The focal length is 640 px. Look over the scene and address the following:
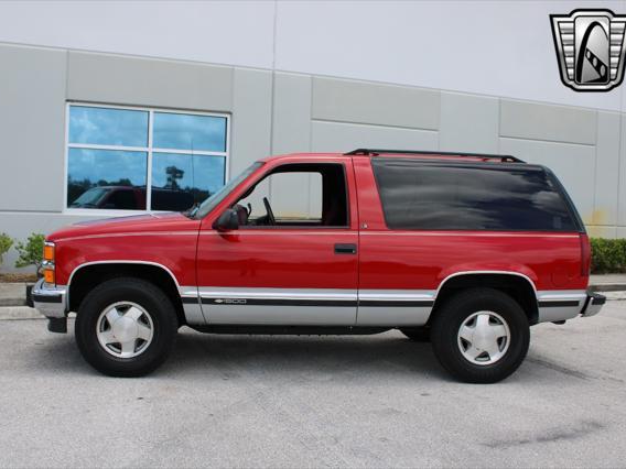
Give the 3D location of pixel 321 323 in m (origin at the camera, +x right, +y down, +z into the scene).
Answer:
(0.07, 0.76, 5.48)

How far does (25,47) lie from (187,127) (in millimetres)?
3094

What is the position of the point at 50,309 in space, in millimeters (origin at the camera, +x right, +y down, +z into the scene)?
(-2176, 625, 5237)

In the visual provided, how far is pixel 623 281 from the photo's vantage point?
1257cm

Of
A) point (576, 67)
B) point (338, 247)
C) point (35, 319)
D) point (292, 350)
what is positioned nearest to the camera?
point (338, 247)

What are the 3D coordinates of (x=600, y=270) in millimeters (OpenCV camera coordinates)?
(6282, 784, 14094)

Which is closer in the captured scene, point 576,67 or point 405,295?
point 405,295

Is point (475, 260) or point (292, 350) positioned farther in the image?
point (292, 350)

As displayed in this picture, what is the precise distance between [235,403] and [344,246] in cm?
156

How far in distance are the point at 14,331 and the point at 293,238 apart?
149 inches

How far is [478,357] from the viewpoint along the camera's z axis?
555cm

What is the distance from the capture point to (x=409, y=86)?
13.6m

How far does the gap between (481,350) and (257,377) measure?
1942mm

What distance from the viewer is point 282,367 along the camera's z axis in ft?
19.3

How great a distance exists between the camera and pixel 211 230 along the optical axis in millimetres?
5300

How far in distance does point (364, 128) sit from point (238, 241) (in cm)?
844

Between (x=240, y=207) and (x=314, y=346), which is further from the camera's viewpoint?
(x=314, y=346)

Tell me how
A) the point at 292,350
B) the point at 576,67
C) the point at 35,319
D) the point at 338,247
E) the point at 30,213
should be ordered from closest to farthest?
the point at 338,247 < the point at 292,350 < the point at 35,319 < the point at 30,213 < the point at 576,67

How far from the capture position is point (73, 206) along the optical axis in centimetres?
1158

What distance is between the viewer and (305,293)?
5.36 metres

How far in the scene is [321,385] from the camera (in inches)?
210

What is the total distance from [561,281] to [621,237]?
11.7 m

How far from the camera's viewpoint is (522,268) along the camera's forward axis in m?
5.50
